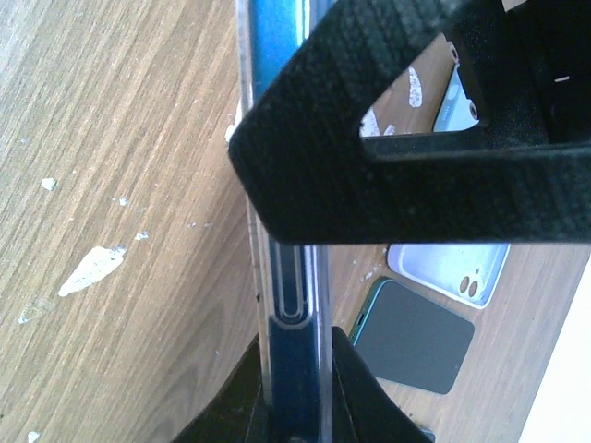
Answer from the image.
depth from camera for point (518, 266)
0.379 meters
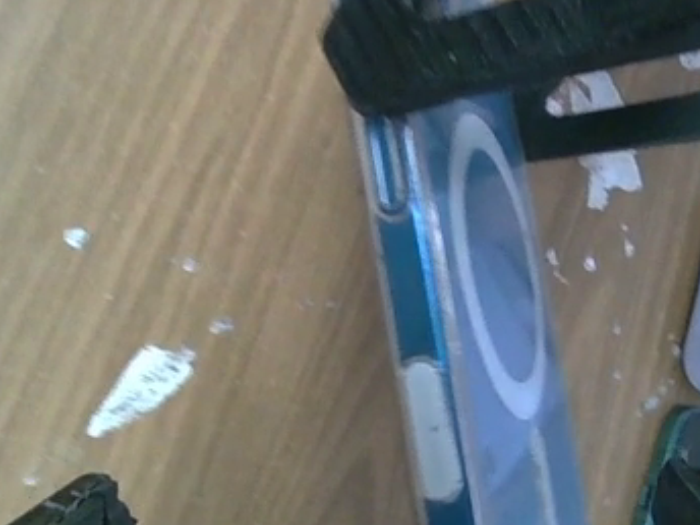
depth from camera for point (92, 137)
0.194 meters
